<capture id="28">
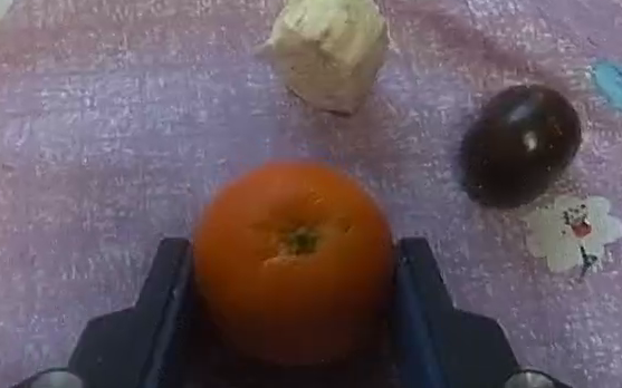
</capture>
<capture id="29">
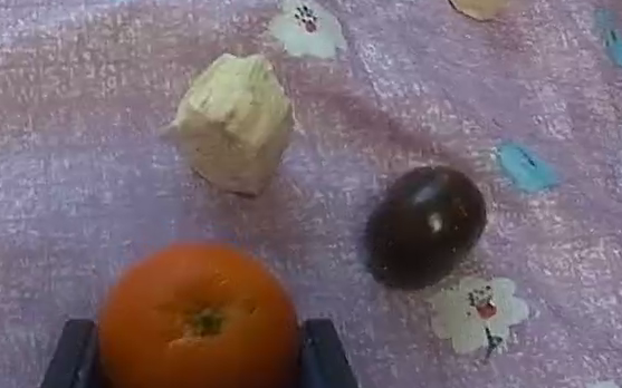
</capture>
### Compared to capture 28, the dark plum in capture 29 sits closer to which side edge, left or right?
Left

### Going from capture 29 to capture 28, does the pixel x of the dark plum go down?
No

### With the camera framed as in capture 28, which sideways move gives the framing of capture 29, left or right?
Right

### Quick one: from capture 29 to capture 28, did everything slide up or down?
Up

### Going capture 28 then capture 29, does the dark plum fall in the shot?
Yes

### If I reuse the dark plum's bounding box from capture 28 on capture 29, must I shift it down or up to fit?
Down

